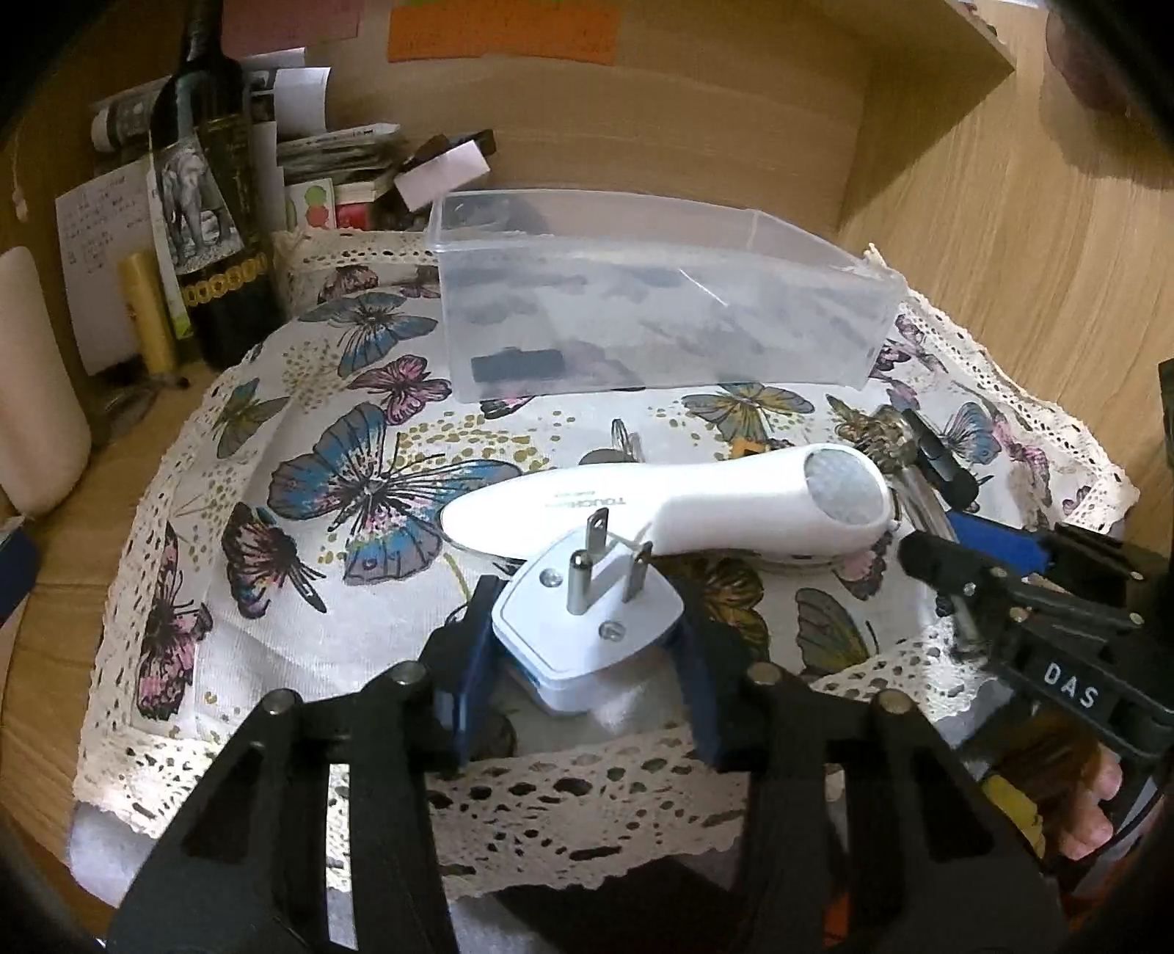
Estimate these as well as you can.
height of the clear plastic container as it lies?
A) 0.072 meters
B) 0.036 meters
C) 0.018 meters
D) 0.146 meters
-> A
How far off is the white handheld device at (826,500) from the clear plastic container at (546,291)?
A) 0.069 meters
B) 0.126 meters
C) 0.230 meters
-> B
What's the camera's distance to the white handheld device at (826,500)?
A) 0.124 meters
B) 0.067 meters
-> A
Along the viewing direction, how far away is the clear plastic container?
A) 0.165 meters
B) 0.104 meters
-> A
